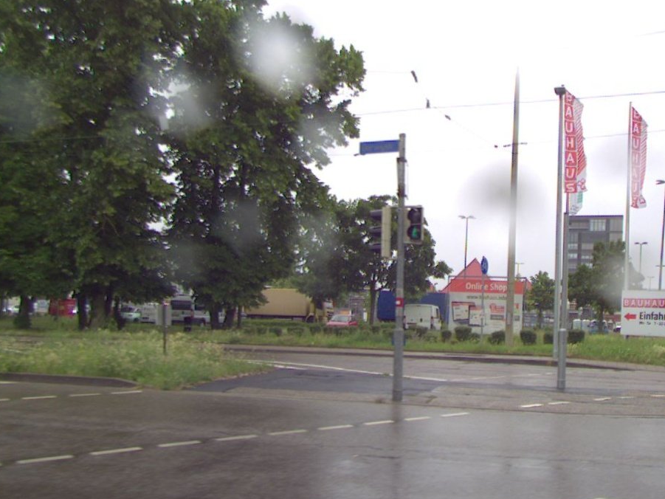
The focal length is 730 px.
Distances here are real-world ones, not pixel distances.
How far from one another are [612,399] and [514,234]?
1497 cm

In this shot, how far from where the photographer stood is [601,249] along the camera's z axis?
191 feet

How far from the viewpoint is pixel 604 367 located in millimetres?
20680

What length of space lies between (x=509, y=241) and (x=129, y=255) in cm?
1925

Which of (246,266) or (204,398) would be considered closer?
(204,398)

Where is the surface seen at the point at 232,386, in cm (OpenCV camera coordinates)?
(-181, 242, 1340)

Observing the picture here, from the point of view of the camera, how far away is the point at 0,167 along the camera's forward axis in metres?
38.8

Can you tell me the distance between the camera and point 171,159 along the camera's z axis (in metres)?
43.8

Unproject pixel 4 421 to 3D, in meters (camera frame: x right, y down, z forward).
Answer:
(-4.14, 2.11, 9.42)

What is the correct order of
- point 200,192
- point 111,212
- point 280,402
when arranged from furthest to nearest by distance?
point 200,192 > point 111,212 > point 280,402

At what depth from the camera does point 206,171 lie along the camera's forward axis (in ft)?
136

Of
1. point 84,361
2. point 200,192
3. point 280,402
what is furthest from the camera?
point 200,192

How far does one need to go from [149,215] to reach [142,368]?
24.2 meters

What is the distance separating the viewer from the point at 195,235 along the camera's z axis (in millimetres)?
41523

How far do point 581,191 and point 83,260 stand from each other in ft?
86.1

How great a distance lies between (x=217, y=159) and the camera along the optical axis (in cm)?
3751

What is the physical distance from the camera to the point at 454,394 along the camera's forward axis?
1243 centimetres

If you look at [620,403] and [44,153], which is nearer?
[620,403]

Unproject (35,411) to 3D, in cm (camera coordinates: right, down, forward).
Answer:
(-410, 217, 1031)

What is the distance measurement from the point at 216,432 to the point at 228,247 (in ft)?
109

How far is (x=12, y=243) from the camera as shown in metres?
37.3

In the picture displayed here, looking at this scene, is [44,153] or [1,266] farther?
[44,153]

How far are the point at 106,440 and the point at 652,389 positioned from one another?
1117 cm
